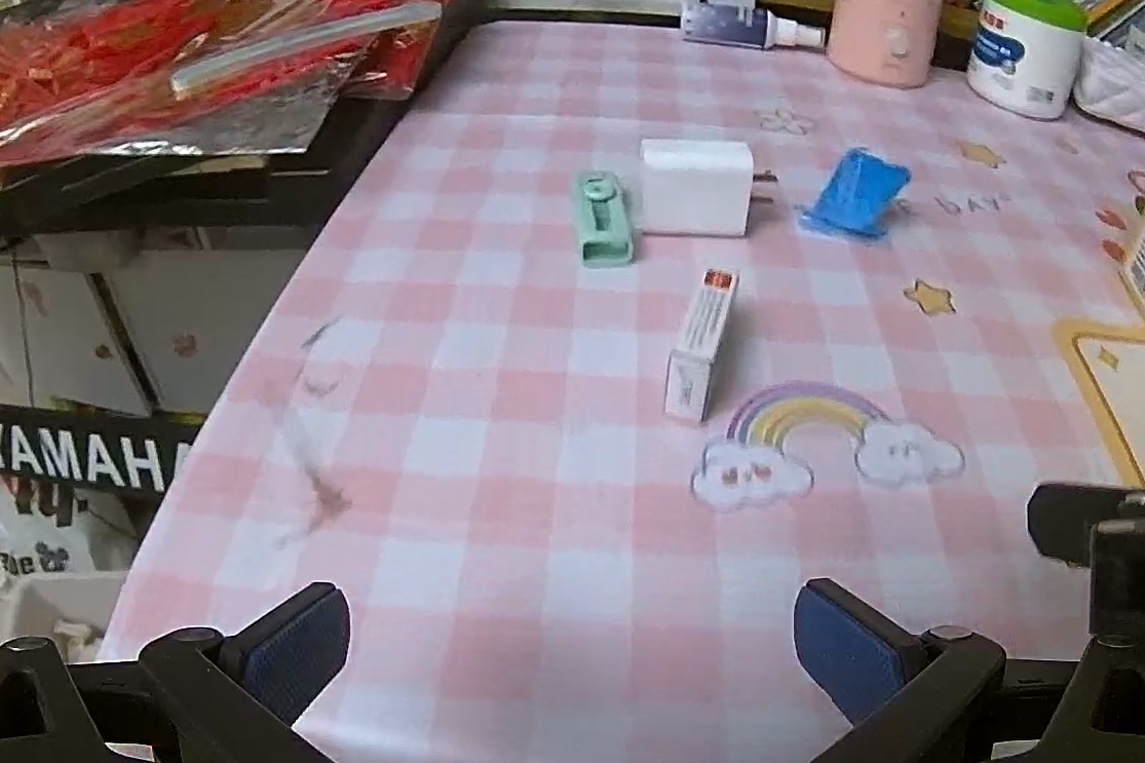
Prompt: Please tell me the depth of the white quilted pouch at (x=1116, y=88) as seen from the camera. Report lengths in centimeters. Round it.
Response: 51 cm

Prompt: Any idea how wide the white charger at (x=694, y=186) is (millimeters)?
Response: 51 mm

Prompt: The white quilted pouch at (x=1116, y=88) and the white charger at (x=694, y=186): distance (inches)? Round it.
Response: 19 in

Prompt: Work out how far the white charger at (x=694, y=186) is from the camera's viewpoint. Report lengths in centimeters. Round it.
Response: 35 cm

